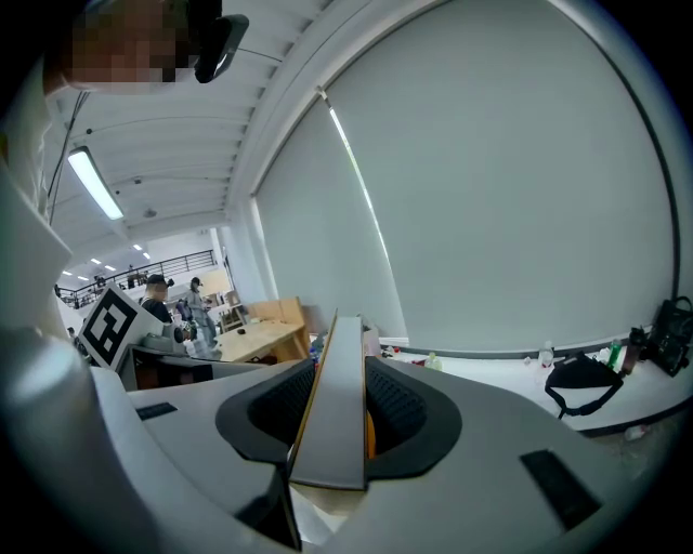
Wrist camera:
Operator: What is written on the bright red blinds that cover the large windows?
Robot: The blinds are not bright red; they are a plain grey, and no writing is visible on them.
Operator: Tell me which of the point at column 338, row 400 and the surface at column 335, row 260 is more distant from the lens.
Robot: Between the point at column 338, row 400 and the surface at column 335, row 260, the one lying at greater depth is the surface at column 335, row 260.
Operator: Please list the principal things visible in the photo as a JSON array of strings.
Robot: ["gripper jaws", "long flat grey object", "black-and-white square marker", "window blinds", "ceiling light", "people", "wooden table", "black bag", "bottles", "railing"]
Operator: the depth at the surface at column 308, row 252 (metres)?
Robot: Relative to the camera, the surface at column 308, row 252 sits at a depth of 1.53 m.
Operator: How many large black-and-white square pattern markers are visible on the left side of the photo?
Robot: One marker
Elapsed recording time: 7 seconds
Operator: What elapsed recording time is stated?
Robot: 7 seconds
